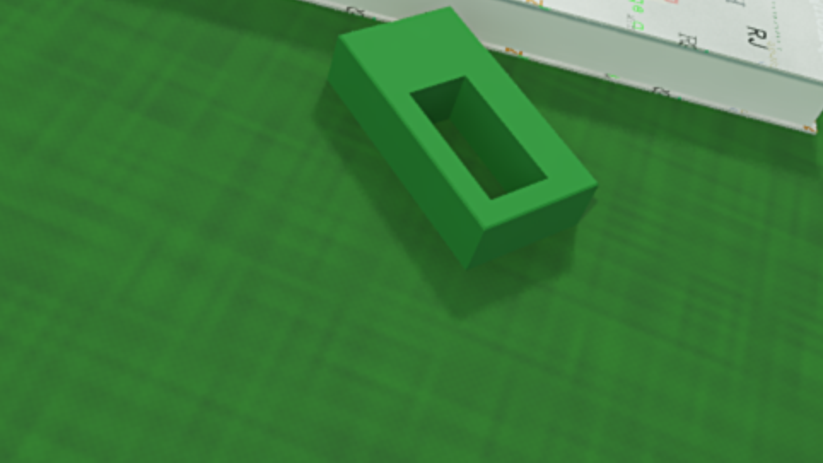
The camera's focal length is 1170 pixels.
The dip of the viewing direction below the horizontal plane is 50 deg.
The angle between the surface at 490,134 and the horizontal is 90 deg.
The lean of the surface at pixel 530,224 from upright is 0 deg.
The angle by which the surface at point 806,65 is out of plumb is 89 deg.
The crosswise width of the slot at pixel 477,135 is 1.8 cm.
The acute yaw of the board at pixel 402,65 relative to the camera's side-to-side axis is 57 deg.
